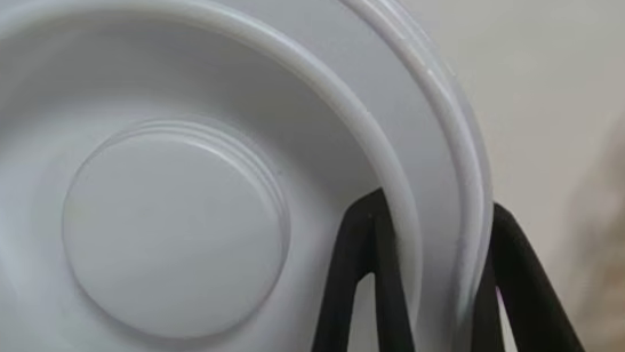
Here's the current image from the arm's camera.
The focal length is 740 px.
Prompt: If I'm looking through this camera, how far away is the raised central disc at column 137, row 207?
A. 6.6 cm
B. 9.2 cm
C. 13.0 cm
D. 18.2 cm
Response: D. 18.2 cm

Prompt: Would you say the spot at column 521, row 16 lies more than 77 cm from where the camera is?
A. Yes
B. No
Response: B. No

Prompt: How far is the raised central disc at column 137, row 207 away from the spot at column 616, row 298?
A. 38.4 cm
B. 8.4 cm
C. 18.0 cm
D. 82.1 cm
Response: C. 18.0 cm

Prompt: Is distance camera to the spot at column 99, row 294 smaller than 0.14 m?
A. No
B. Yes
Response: A. No

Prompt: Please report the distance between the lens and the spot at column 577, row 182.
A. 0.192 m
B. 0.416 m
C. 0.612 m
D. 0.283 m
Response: D. 0.283 m

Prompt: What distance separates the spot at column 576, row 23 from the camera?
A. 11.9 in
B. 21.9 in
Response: A. 11.9 in

